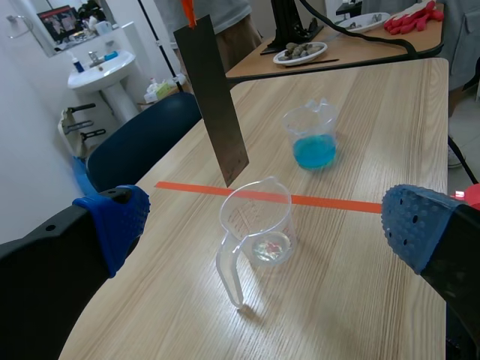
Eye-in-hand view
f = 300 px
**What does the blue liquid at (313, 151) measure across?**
0.071 m

